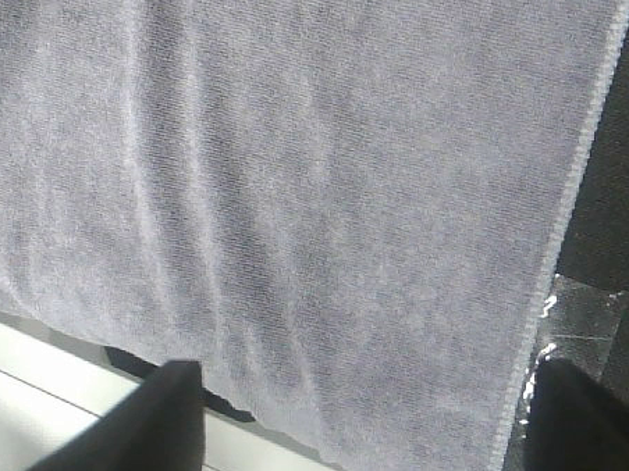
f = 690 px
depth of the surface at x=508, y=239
26.6 centimeters

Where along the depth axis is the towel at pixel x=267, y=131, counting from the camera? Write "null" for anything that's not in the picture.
28.8 centimeters

